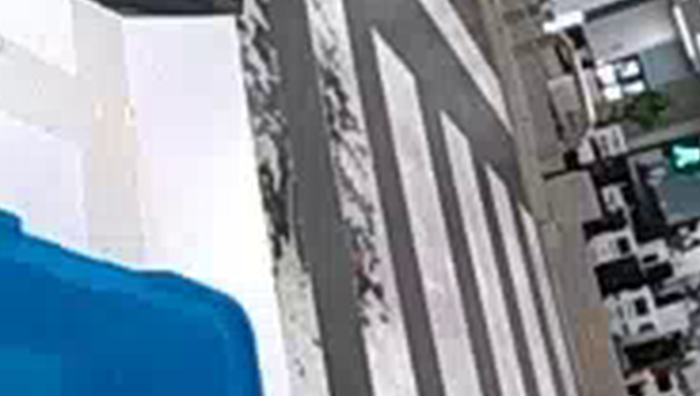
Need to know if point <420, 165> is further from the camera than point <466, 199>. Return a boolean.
false
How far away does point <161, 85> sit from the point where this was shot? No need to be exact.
65 centimetres
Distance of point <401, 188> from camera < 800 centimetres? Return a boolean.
true
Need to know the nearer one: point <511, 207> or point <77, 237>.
point <77, 237>
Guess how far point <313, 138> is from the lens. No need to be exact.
300 centimetres
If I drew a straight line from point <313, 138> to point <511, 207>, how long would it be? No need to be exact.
336 centimetres
